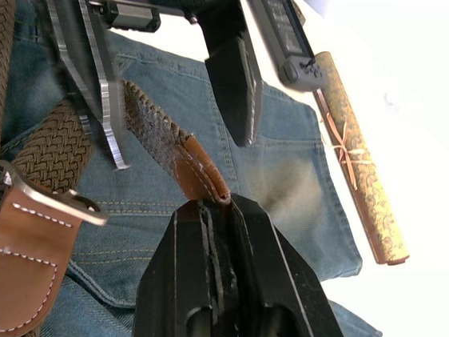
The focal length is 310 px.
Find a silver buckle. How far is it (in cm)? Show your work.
Pixel: (69, 203)
Opposite edges: (4, 173), (107, 218)
Span in pixels = √((107 - 4)² + (218 - 173)²) = 112 px
True span ≈ 4.3 cm
Distance from the camera = focal length × true span / span in pixels = 310 × 4.3 / 112 = 11.9 cm
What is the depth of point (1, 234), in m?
0.12
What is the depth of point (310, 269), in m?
0.07
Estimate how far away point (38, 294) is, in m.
0.12
